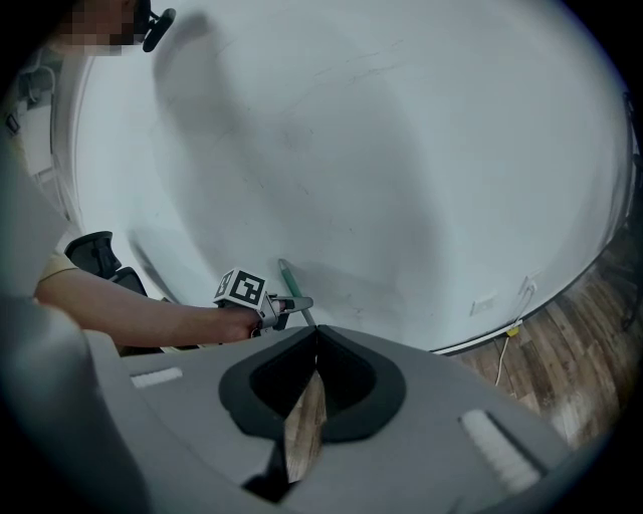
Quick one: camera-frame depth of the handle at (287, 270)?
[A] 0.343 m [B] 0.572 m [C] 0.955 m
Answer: [A]
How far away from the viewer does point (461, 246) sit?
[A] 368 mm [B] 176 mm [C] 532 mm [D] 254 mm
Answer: [D]
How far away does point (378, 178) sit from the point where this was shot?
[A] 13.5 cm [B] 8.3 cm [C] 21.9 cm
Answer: [C]
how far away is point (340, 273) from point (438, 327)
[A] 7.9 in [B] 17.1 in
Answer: [B]
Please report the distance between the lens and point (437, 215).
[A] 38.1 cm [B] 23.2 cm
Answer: [B]
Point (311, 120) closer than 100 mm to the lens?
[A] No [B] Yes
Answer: [A]
